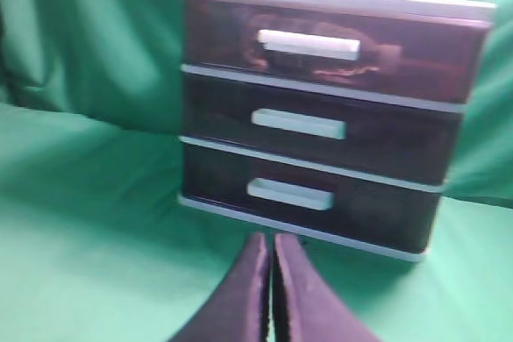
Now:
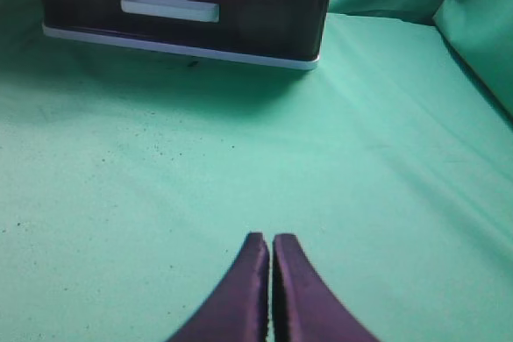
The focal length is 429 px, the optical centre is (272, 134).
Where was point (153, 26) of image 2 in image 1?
[271, 206]
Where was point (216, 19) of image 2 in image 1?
[329, 207]
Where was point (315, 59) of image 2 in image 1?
[423, 252]
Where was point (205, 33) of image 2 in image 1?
[317, 217]
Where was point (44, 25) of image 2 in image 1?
[179, 194]
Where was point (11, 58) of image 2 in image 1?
[151, 225]
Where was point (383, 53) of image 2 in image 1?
[498, 250]
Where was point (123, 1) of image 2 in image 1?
[250, 185]
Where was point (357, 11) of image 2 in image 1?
[466, 197]
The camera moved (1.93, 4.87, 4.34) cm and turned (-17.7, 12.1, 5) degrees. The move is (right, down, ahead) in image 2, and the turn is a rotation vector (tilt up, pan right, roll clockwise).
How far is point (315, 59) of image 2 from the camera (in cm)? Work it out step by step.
Match in image 1: (423, 252)
Lens distortion: small
With the camera's turn undone = (423, 252) rotated by (17.7, -12.1, -5) degrees = (327, 105)
Disparity in y = 105 − 59 = 46 px
Pixels from centre = 105 − 134 = -29 px
Depth = (focal length × move down − pixels from centre × move ahead) / disparity = (429 × 4.87 − (-29) × 4.34) / 46 = (2089.23 − (-125.86)) / 46 = 2215.09 / 46 = 48.2 cm
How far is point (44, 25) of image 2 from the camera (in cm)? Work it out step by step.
Match in image 1: (179, 194)
Lens distortion: small
With the camera's turn undone = (179, 194) rotated by (17.7, -12.1, -5) degrees = (77, 72)
Disparity in y = 72 − 25 = 47 px
Pixels from centre = 72 − 134 = -62 px
Depth = (focal length × move down − pixels from centre × move ahead) / disparity = (429 × 4.87 − (-62) × 4.34) / 47 = (2089.23 − (-269.08)) / 47 = 2358.31 / 47 = 50.2 cm
